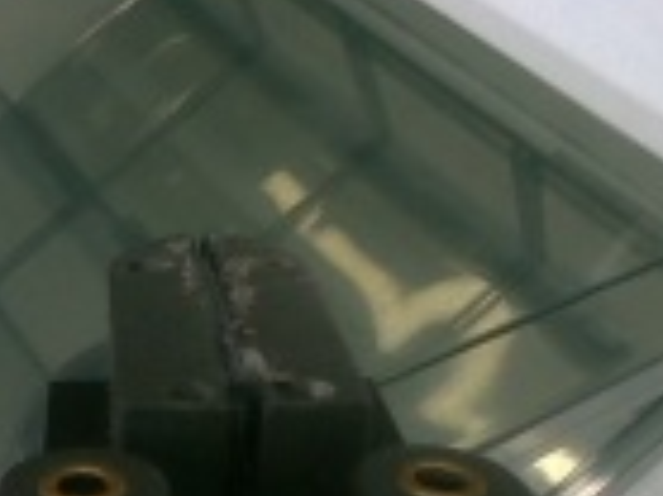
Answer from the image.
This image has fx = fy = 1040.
what depth is the box located at (69, 64) at
Measure in millimeters.
I'd estimate 296 mm.
Distance of pixel (193, 212) from camera < 600 mm?
yes
Pixel (126, 226) — depth, in millimeters?
Its depth is about 264 mm.
how far is it pixel (484, 164) to the box located at (69, 64)
Measure in millimeters.
It comes to 123 mm.
what is distance of pixel (112, 236) to the camera
Measure in millimeters.
Pixel (112, 236) sits about 264 mm away.
If you measured straight from pixel (379, 178) to pixel (388, 145) with a ruler, what would you get, in millimeters?
I get 9 mm.
What distance is pixel (388, 145) from the camera at, in millimeters?
Somewhere near 259 mm.
How far into the scene is pixel (484, 164), counting from the camera, in millimeters?
Close to 248 mm.
